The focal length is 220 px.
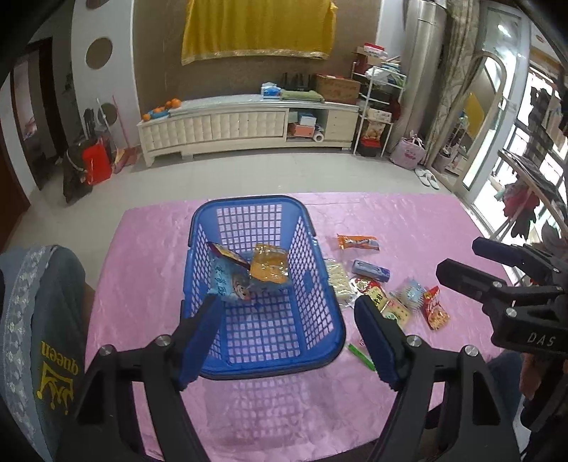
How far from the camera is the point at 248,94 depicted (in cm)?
135.4

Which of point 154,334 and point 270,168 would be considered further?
point 270,168

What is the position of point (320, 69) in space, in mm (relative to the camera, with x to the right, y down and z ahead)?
(269, -1353, 1343)

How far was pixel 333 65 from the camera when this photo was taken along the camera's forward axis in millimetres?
1322

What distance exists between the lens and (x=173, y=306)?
1.060 feet

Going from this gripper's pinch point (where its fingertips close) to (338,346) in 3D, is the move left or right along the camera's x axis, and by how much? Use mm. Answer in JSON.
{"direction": "right", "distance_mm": 52}

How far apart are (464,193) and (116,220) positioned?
2.63 metres

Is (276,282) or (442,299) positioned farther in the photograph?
(442,299)

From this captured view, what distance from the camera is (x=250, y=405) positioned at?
9.25 inches

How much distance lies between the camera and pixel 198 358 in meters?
0.08

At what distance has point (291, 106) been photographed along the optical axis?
1283 millimetres

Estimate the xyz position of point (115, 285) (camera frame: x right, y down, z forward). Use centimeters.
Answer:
(-34.3, 9.4, 32.6)

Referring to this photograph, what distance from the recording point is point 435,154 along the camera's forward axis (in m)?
1.56

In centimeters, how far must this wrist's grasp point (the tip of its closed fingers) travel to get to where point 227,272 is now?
21.2

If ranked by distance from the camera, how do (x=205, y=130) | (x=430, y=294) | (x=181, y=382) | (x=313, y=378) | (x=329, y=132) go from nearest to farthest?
(x=181, y=382) < (x=313, y=378) < (x=430, y=294) < (x=205, y=130) < (x=329, y=132)

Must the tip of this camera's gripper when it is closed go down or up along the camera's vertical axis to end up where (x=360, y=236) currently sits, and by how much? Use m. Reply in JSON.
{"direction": "up", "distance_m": 0.038}

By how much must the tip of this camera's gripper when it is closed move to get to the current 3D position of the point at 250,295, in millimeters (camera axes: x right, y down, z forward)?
(-60, 59, 218)

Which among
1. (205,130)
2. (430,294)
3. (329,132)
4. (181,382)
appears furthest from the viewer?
(329,132)

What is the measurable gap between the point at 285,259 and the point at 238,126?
1299mm

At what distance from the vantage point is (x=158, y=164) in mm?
1356

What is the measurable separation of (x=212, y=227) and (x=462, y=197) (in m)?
2.04

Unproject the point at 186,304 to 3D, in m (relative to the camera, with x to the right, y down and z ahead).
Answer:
(-0.111, 0.073, 0.215)

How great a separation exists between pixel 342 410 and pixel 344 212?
1.396ft

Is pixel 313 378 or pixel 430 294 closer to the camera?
pixel 313 378

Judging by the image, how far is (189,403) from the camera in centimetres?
22.1

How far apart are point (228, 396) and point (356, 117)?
1760mm

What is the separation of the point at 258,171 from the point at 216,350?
4.046 feet
